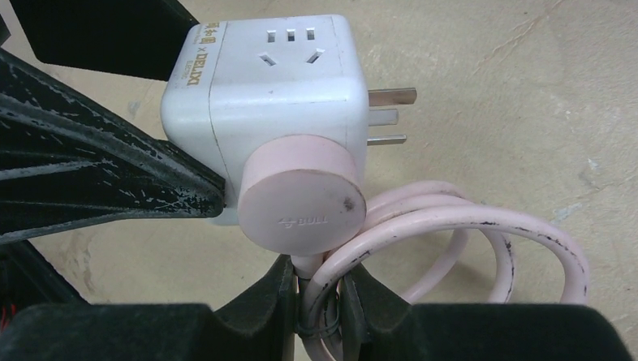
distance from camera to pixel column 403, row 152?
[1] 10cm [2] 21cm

2

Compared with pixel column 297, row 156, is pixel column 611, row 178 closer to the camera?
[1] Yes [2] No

2

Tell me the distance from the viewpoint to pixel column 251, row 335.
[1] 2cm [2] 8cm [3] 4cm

3

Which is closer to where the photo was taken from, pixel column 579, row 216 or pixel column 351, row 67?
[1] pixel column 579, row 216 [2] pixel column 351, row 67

2

